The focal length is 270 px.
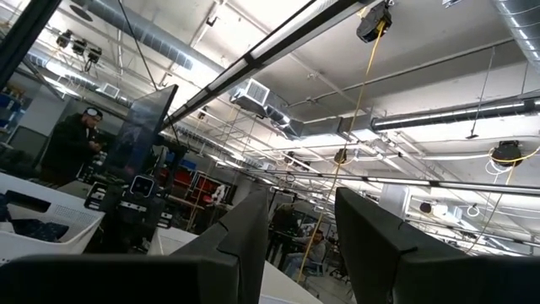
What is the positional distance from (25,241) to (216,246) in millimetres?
343

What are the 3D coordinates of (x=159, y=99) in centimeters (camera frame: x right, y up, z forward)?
(-48.7, 23.1, 115.8)

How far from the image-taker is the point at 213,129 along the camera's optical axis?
5701mm

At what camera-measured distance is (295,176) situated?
5909mm

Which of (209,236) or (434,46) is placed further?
(434,46)

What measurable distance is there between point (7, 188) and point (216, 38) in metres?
3.301

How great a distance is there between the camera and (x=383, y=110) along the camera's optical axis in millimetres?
3609

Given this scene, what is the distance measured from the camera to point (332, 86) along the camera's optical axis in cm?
345.2

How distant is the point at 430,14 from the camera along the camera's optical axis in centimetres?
212.6

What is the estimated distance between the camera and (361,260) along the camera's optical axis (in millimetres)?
79

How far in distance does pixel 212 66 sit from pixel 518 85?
3200mm

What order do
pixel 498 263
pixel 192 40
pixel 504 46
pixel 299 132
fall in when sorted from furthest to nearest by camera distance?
pixel 299 132
pixel 192 40
pixel 504 46
pixel 498 263

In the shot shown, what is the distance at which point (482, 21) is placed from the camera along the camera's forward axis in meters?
2.019

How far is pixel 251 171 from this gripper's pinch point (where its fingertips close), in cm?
573.3

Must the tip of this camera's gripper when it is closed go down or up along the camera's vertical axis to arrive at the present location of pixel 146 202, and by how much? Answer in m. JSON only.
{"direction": "down", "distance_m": 0.092}

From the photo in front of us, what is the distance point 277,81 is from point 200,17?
1.333m

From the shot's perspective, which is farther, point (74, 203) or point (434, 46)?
point (434, 46)

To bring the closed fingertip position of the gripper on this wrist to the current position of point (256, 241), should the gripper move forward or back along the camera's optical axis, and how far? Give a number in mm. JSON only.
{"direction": "back", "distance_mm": 31}

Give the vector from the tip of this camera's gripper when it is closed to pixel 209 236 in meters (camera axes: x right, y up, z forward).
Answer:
(-0.026, -0.002, -0.042)

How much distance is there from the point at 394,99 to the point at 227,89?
6.541 ft

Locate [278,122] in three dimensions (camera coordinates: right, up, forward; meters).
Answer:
(0.072, 0.516, 4.587)

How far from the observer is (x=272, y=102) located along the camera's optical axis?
4218mm

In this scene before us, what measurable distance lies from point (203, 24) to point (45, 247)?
3.483 meters

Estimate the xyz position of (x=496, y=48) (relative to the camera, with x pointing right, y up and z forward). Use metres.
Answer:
(1.792, 0.846, 2.179)

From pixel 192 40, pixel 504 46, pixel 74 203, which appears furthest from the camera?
pixel 192 40

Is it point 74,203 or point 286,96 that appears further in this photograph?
point 286,96

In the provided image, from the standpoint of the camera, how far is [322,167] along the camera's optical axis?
5.915m
